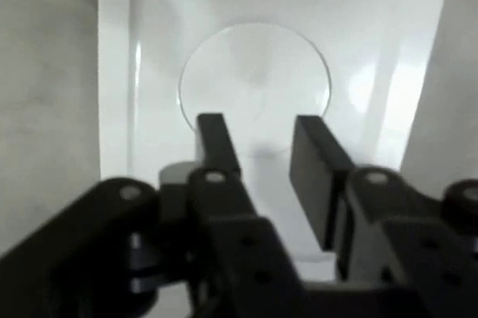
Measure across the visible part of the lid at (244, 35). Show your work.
Physical size ≈ 10.5 cm
Endpoints: (98, 1), (424, 78)
Apparent size = sqrt((424 - 98)^2 + (78 - 1)^2) = 335 px
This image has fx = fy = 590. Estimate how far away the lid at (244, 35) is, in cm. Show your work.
Depth = focal length * physical size / apparent size = 590 * 10.5 / 335 = 18.5 cm
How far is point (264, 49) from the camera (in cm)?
18.6
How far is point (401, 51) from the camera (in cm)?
18.0
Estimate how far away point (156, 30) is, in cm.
18.9
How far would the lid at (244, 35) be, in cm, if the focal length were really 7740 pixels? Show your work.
Depth = focal length * physical size / apparent size = 7740 * 10.5 / 335 = 242.6 cm
